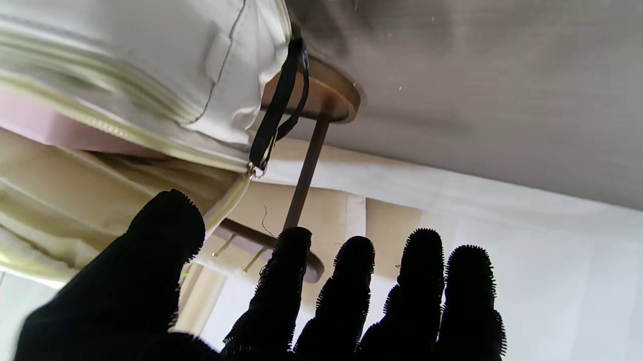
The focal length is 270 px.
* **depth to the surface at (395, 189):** 45 cm
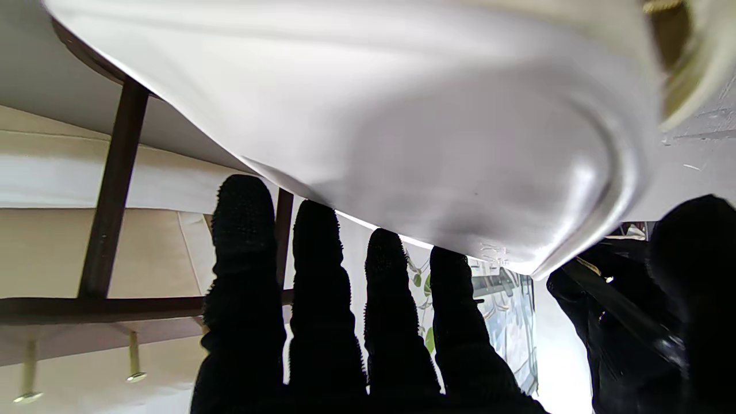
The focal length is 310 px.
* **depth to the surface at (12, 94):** 26 cm
